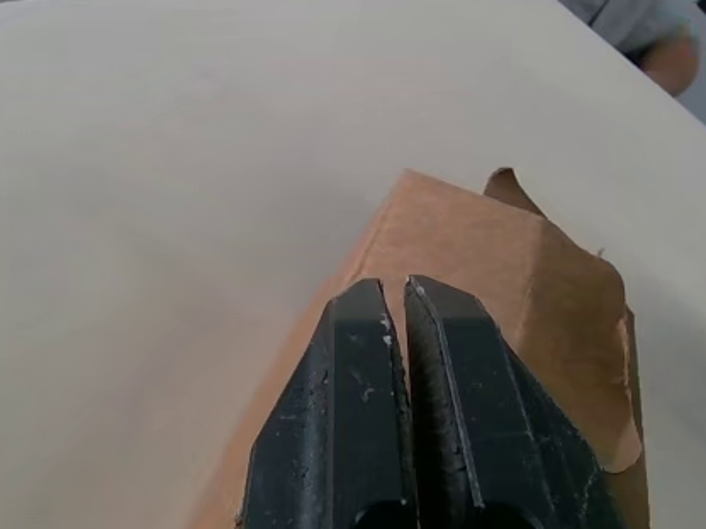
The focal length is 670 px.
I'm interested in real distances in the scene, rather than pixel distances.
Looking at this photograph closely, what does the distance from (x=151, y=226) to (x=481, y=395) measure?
14.5cm

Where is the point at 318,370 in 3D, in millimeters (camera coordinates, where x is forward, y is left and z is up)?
(72, 4, -11)

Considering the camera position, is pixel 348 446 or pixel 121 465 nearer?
pixel 348 446

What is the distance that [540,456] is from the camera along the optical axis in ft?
0.208

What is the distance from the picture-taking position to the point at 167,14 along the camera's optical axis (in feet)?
0.864

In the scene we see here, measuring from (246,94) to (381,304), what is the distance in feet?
0.633

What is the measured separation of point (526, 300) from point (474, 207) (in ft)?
0.081

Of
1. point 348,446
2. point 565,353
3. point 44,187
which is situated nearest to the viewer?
point 348,446

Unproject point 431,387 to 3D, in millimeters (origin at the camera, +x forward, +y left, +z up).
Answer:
(73, -8, -13)

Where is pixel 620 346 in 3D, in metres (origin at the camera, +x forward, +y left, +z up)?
(0.130, -0.051, -0.016)

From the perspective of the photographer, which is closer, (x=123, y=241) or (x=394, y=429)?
(x=394, y=429)

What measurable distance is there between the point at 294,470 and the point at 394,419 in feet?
0.035

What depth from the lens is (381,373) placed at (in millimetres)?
70

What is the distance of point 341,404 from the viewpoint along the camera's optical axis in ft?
0.215

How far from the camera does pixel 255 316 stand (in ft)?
0.620

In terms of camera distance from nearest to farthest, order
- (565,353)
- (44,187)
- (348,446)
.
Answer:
(348,446) < (565,353) < (44,187)

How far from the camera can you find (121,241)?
0.601ft

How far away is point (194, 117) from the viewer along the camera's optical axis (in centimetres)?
23.3

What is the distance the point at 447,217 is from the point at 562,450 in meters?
0.074

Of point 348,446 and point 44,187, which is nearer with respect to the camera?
point 348,446

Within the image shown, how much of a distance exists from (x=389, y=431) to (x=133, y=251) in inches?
5.35

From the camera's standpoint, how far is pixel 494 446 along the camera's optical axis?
63 mm

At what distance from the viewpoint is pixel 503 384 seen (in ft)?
0.227
